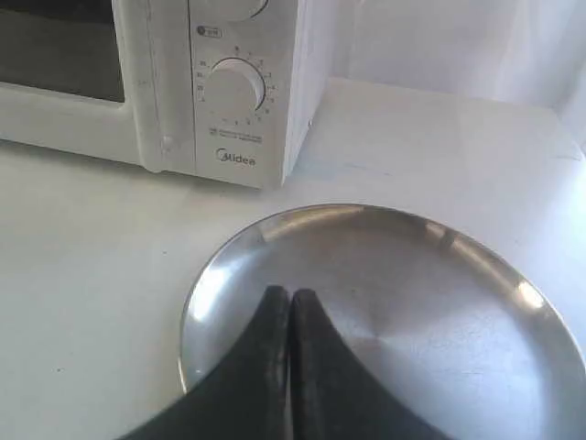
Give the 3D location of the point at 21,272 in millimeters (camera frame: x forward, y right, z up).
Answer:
(342, -203, -53)

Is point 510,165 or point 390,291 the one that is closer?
point 390,291

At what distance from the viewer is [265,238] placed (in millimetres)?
370

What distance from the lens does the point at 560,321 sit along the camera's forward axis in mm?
312

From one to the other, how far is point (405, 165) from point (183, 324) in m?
0.322

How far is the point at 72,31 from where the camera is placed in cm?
38.6

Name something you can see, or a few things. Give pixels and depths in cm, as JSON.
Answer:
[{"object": "tray", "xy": [412, 303], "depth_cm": 33.5}]

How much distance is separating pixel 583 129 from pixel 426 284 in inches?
20.07

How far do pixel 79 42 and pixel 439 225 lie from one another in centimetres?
34.8

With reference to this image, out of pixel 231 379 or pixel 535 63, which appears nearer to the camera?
pixel 231 379

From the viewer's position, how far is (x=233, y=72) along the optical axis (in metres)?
0.343

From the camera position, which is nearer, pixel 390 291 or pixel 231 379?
pixel 231 379

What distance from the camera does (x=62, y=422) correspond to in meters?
0.252

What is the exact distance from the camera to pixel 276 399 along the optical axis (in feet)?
0.227

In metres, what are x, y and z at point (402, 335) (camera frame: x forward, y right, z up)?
(0.312, 0.076, -0.092)

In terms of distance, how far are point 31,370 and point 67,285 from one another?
0.071 m

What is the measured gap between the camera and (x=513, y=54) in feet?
2.322

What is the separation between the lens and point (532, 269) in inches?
15.09
